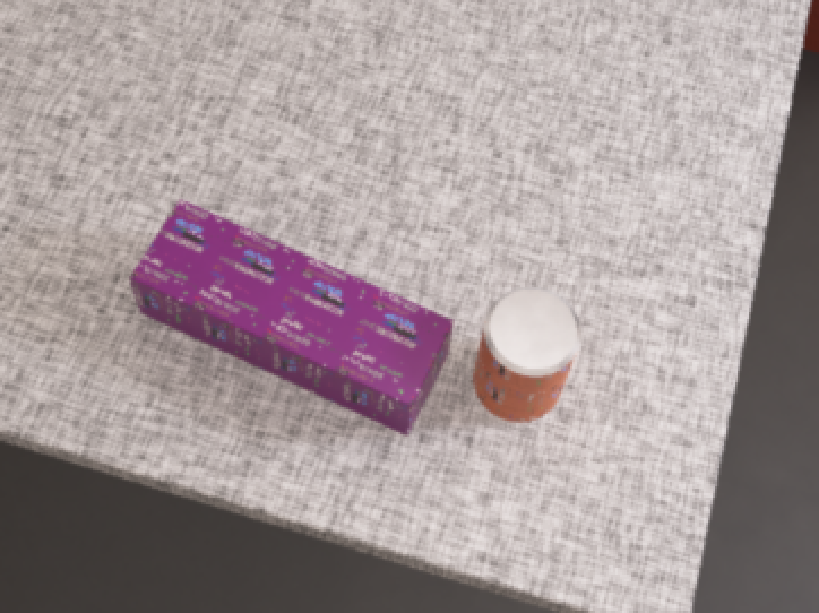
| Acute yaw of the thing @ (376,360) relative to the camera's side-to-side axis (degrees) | 25 deg |
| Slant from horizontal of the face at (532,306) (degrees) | 0 deg |
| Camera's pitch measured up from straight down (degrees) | 25 deg |
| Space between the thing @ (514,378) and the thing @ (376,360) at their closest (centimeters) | 2.4 cm |
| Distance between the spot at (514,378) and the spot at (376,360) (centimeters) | 10.9 cm |
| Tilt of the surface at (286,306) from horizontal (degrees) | 0 deg |
